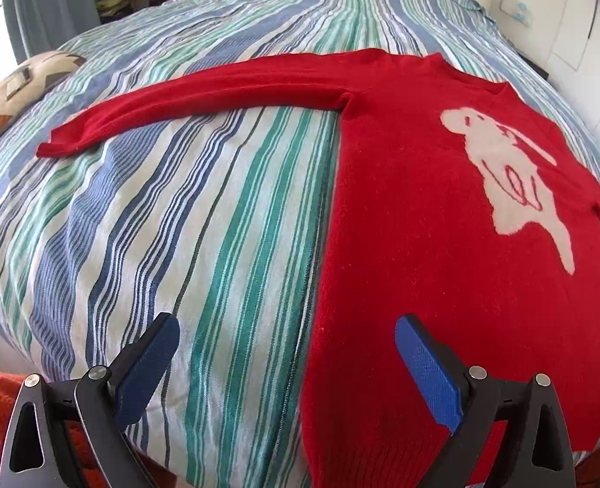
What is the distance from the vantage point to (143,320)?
0.12 m

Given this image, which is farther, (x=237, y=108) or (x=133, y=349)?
(x=237, y=108)

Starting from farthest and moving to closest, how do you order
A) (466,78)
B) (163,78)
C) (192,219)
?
1. (466,78)
2. (163,78)
3. (192,219)

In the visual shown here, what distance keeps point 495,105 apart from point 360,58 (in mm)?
197

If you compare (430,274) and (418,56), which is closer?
(430,274)

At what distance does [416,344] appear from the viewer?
9.2 cm

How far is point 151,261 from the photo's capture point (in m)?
0.13

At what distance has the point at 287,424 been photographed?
0.11 meters

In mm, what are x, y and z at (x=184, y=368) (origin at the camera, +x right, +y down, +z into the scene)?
(-57, 62, 115)

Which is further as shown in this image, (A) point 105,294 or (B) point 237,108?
(B) point 237,108

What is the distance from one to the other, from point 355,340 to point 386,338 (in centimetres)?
1.6

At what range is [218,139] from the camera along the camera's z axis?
0.18 m

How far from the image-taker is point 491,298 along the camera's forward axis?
0.13 metres

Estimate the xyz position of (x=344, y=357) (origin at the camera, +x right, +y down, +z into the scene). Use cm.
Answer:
(2.1, 5.2, 11.4)

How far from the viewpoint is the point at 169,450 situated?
10.9cm

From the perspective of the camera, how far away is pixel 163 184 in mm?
160

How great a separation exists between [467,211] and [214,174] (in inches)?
6.74

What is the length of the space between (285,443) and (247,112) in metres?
0.23

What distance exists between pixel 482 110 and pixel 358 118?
0.20 m

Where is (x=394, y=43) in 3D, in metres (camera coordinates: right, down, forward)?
(0.167, -0.338, 0.341)

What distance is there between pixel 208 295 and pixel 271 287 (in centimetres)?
3.2

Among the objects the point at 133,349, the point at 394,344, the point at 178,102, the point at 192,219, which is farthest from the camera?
the point at 178,102

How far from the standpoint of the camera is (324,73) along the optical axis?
9.46 inches
